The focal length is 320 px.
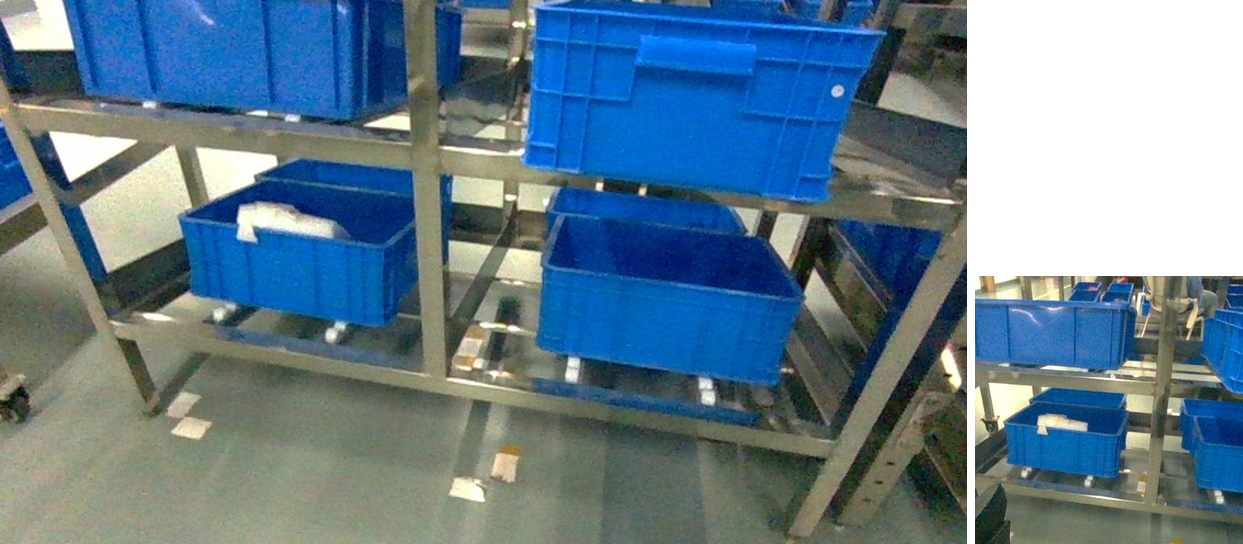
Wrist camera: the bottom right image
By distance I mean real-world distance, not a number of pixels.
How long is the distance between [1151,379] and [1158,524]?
0.693 metres

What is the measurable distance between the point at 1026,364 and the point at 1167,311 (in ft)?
1.422

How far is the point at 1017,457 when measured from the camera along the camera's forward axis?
1.139m

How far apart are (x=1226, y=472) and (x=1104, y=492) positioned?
16.18 inches

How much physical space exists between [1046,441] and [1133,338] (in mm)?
462

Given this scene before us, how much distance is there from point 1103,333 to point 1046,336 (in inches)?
6.12

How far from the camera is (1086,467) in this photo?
43.30 inches

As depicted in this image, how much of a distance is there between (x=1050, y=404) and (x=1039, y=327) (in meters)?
0.520

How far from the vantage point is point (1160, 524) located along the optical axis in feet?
4.110

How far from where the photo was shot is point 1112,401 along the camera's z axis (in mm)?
1511

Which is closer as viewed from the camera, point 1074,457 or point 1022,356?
point 1022,356

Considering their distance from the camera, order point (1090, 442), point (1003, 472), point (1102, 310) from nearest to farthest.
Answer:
point (1102, 310) < point (1090, 442) < point (1003, 472)

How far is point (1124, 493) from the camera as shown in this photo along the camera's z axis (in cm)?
102.8

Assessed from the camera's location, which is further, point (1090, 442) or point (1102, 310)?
point (1090, 442)

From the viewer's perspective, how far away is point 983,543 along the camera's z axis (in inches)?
3.27

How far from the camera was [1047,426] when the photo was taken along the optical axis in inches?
42.56

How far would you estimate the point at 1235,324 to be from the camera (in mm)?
668

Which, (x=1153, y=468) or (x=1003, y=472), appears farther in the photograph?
(x=1003, y=472)

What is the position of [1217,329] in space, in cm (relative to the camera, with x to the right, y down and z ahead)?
(31.9, -23.7, 93.7)

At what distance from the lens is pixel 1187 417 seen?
52.87 inches

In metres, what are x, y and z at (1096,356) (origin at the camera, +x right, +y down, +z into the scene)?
(-0.033, -0.143, 0.851)

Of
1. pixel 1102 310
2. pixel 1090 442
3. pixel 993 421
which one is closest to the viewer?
pixel 1102 310

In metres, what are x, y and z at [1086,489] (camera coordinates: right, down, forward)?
(-0.077, 0.271, 1.057)
